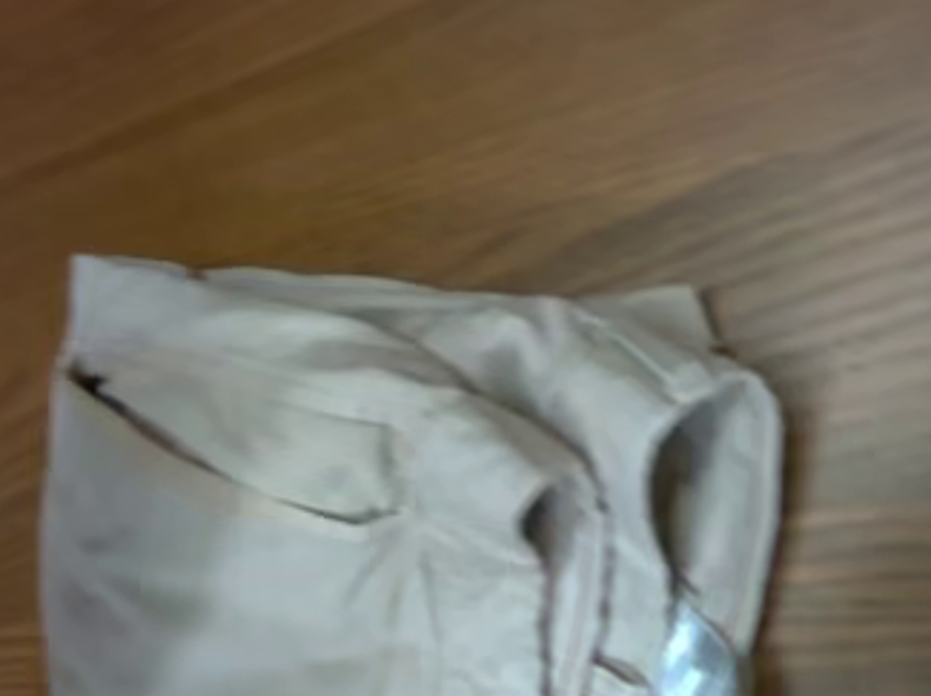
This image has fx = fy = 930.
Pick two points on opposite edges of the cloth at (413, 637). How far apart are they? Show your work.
True size ≈ 22.2 cm
Edge pixels: (49, 618), (664, 651)
Size in pixels = √((664 − 49)² + (651 − 618)²) = 616 px
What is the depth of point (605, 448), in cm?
26.1
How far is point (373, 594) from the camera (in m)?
0.31
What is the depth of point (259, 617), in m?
0.31
